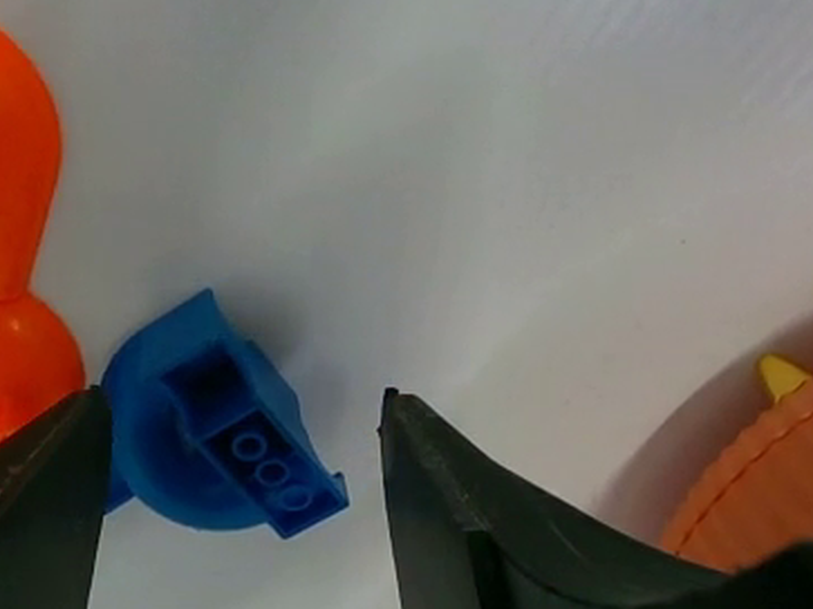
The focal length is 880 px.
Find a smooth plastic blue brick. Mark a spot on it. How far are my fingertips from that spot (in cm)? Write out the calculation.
Where the fingertips would meet: pixel (242, 410), depth ~ 14.9 cm
Smooth plastic blue brick: pixel (216, 455), depth ~ 15.0 cm
Forward = object depth - fingertip depth = 15.0 - 14.9 = 0.1 cm
Right of the fingertips ~ -0.4 cm
Down from the fingertips ~ 0.8 cm
Distance = sqrt(forward**2 + right**2 + down**2) = sqrt(0.1**2 + (-0.4)**2 + 0.8**2) = 0.9 cm
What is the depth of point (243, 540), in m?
0.20
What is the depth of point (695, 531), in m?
0.17
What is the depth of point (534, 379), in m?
0.18
